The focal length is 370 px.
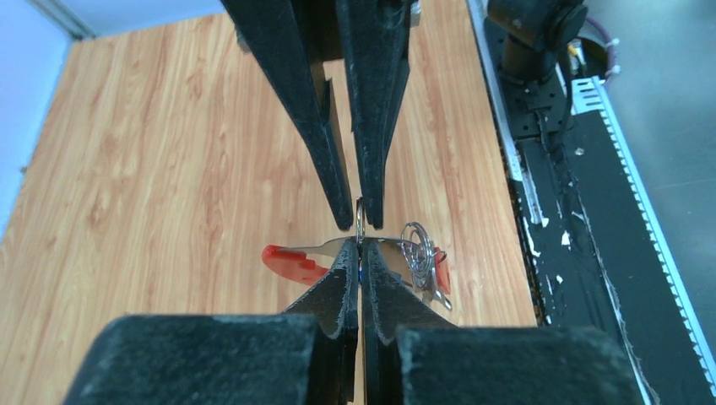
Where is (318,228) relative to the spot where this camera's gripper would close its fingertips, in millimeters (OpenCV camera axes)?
(-54, 10, 292)

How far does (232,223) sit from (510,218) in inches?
13.23

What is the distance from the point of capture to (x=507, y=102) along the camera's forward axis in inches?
17.75

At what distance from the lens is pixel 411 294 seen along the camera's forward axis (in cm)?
9.2

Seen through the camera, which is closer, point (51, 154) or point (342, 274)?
point (342, 274)

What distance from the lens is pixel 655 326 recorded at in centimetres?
33.8

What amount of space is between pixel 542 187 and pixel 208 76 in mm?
514

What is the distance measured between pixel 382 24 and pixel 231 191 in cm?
42.3

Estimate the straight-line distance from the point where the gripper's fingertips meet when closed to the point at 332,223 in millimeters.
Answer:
294

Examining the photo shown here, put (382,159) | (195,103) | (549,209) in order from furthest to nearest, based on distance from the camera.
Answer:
(195,103)
(549,209)
(382,159)

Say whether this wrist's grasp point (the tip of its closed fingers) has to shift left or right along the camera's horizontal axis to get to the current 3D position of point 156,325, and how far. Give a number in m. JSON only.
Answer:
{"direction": "left", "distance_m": 0.018}

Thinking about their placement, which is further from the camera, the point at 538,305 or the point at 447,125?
the point at 447,125

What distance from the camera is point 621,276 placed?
1.176 ft

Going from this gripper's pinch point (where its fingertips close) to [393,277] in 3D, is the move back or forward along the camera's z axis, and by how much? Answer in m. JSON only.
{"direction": "back", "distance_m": 0.045}

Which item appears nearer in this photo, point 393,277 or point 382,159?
point 393,277

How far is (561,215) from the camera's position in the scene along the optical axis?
1.293 ft

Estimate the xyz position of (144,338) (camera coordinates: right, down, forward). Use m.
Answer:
(-0.020, 0.012, 0.033)

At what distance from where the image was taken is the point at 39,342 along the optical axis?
0.452 m

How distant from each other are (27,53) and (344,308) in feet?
2.755

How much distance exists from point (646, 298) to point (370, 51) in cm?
38.5

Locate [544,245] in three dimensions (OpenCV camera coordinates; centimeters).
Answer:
(19.1, 4.3, 38.7)

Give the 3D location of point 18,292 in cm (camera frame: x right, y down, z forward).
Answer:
(-46.7, 11.7, 48.7)

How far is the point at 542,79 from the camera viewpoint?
446mm

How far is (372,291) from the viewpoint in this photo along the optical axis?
92 millimetres

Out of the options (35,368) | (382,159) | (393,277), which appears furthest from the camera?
(35,368)

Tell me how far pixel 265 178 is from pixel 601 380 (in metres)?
0.479

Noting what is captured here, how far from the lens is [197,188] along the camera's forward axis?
0.497m
